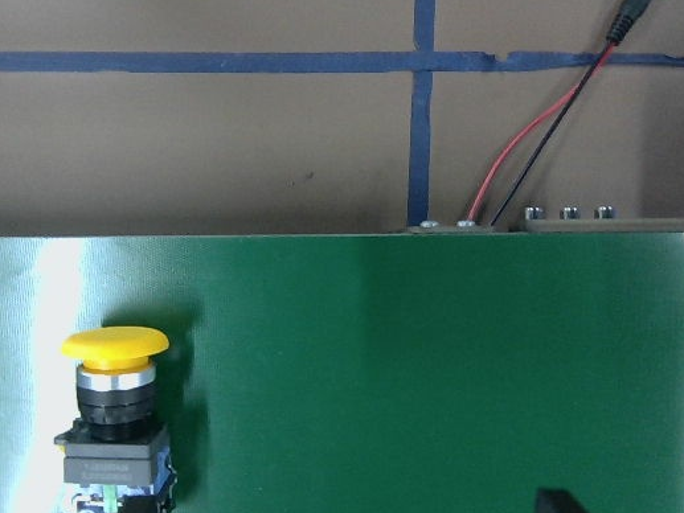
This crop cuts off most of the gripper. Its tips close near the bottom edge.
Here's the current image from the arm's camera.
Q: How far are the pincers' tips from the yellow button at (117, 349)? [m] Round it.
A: 0.11 m, roughly.
